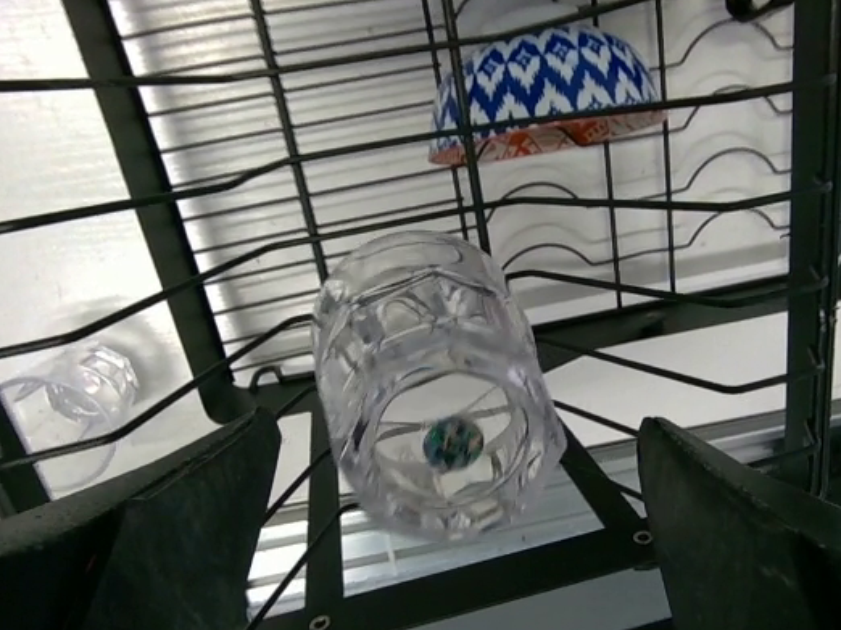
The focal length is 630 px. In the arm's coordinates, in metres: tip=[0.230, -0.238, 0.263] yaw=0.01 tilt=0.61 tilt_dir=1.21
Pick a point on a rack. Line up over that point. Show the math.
Rack: pixel (822, 285)
Spot straight below the gripper: (456, 427)
Gap right in the picture ≈ 0.094 m
Gap up in the picture ≈ 0.030 m
Picture right, in the arm's axes = (cos(yaw), sin(yaw)) = (cos(0.01), sin(0.01)) = (1.000, 0.010)
Picture up, in the arm's axes = (-sin(yaw), cos(yaw)) = (-0.010, 1.000)
Move = gap right · picture right + gap up · picture up = 0.094 · (1.000, 0.010) + 0.030 · (-0.010, 1.000) = (0.094, 0.031) m
Target = tip + move = (0.230, -0.238) + (0.094, 0.031) = (0.324, -0.207) m
Distance to move = √(0.094² + 0.031²) = 0.099 m
Lined up to begin with (within 0.02 m)? 0.099 ≥ 0.02, so no
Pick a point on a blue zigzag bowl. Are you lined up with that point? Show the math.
Blue zigzag bowl: pixel (540, 91)
Spot straight below the gripper: (456, 427)
Gap right in the picture ≈ 0.062 m
Gap up in the picture ≈ 0.085 m
Picture right, in the arm's axes = (cos(yaw), sin(yaw)) = (cos(0.01), sin(0.01)) = (1.000, 0.010)
Picture up, in the arm's axes = (-sin(yaw), cos(yaw)) = (-0.010, 1.000)
Move = gap right · picture right + gap up · picture up = 0.062 · (1.000, 0.010) + 0.085 · (-0.010, 1.000) = (0.061, 0.086) m
Target = tip + move = (0.230, -0.238) + (0.061, 0.086) = (0.291, -0.152) m
Distance to move = √(0.061² + 0.086²) = 0.105 m
Lined up (within 0.02 m)? 0.105 ≥ 0.02, so no
